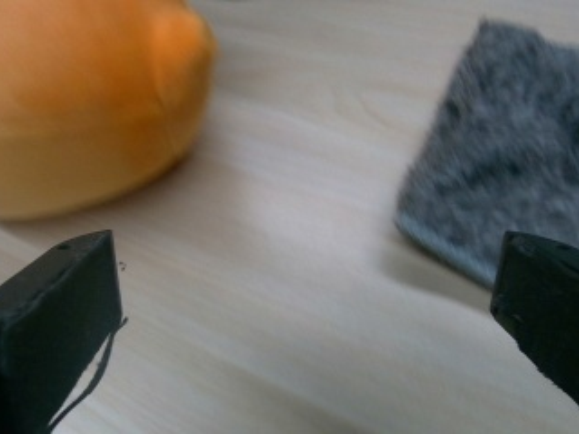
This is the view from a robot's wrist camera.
point <317, 411> distance to camera: 0.132 m.
point <426, 196> depth (from camera): 0.145 m.
distance from camera to point <104, 358>: 0.144 m.
point <578, 210> distance from lens: 0.147 m.
lens-to-point <505, 127> distance: 0.155 m.
3D dist point <505, 127> to point <317, 411>: 0.127 m.
Euclidean distance point <348, 245> to point <368, 264>: 0.012 m.
